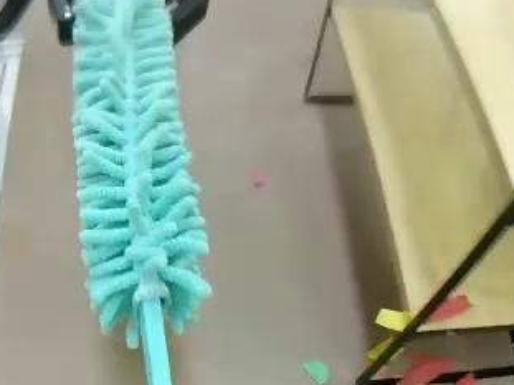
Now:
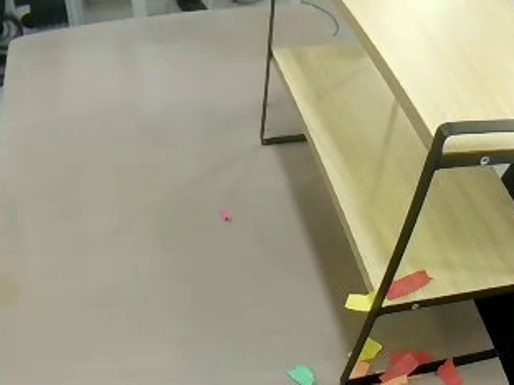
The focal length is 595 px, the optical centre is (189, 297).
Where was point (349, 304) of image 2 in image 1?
[381, 320]
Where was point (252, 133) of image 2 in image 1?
[296, 88]
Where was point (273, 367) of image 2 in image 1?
[288, 358]
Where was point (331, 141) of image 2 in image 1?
[386, 129]
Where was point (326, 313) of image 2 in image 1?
[350, 305]
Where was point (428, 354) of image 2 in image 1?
[450, 364]
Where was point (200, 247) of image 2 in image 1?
[227, 213]
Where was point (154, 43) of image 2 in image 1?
out of view
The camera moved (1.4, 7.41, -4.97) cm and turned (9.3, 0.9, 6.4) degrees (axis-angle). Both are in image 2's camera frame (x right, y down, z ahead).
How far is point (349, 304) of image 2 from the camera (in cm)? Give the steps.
In image 1: (381, 320)
Lens distortion: too large to triangulate
Depth ≈ 53.1 cm
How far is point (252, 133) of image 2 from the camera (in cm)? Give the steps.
In image 1: (296, 88)
Lens distortion: too large to triangulate
Depth ≈ 86.2 cm
